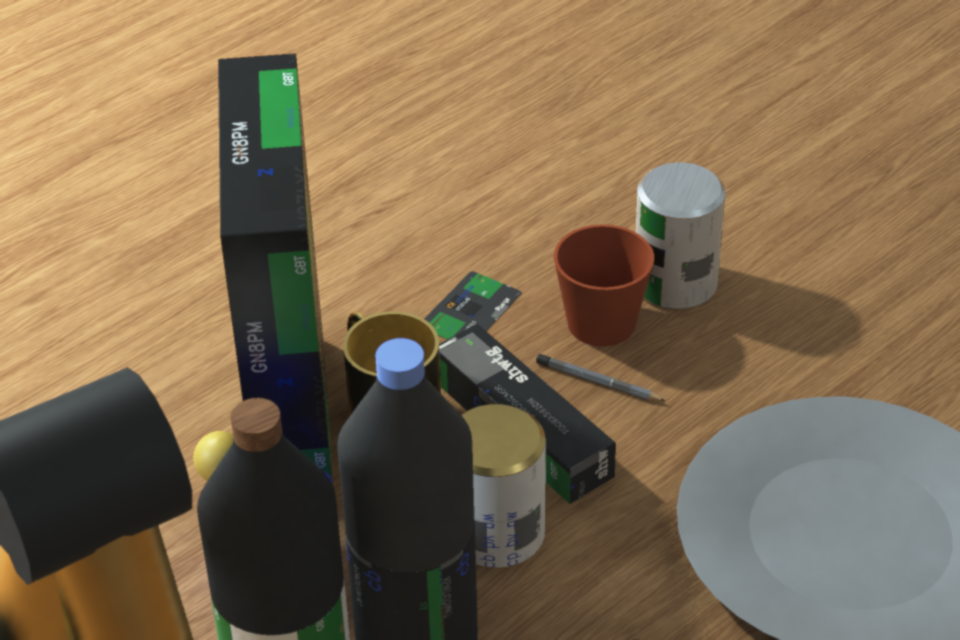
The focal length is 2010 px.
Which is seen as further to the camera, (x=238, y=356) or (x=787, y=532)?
(x=787, y=532)

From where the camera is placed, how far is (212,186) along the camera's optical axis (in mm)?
1885

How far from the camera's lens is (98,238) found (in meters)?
1.832

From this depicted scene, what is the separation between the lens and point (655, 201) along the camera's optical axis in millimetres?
1683

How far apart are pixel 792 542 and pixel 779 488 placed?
0.185 feet

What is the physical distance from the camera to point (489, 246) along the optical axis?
1814mm

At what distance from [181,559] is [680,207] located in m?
0.501

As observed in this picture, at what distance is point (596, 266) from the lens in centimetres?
173.5

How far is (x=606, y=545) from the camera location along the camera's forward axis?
5.084 feet

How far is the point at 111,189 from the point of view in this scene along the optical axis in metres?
1.884

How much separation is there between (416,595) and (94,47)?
0.916m

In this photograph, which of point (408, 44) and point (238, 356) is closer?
point (238, 356)

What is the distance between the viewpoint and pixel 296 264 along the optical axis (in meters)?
1.391

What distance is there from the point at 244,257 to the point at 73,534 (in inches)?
16.27

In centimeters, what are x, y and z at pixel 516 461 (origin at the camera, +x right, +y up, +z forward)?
(2.7, -10.3, 146.6)

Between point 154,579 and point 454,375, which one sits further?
point 454,375

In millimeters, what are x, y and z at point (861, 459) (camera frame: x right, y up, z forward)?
(304, -111, 1606)
